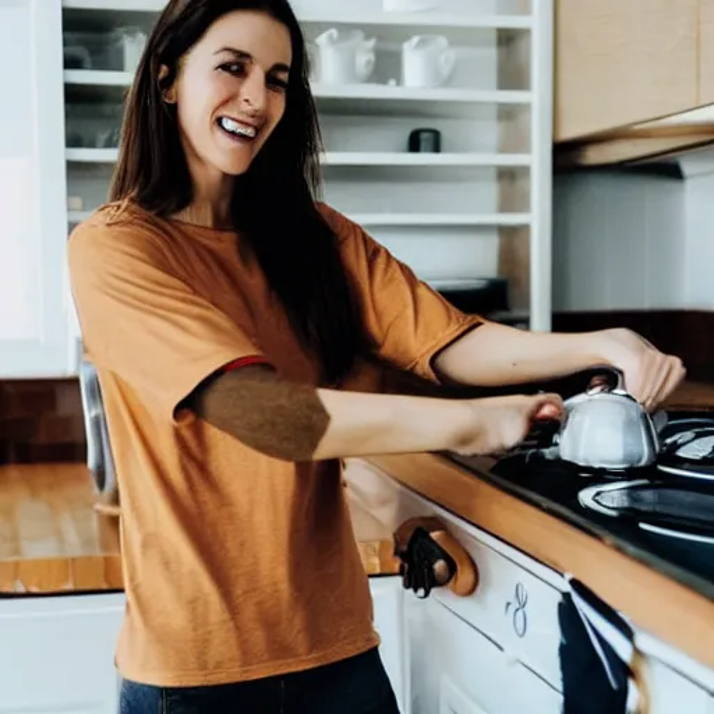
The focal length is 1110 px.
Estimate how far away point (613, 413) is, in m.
1.18
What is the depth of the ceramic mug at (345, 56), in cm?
191.0
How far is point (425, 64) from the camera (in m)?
1.94
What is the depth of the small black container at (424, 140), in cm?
200.2
